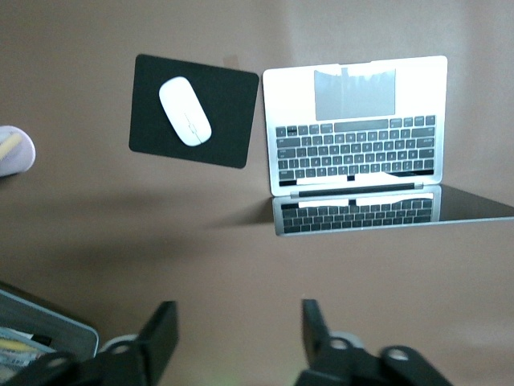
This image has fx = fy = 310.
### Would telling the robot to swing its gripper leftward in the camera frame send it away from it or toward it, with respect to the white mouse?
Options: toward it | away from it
toward it

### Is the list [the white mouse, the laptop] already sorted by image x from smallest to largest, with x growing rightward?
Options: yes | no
yes

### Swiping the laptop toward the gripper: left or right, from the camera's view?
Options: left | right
left

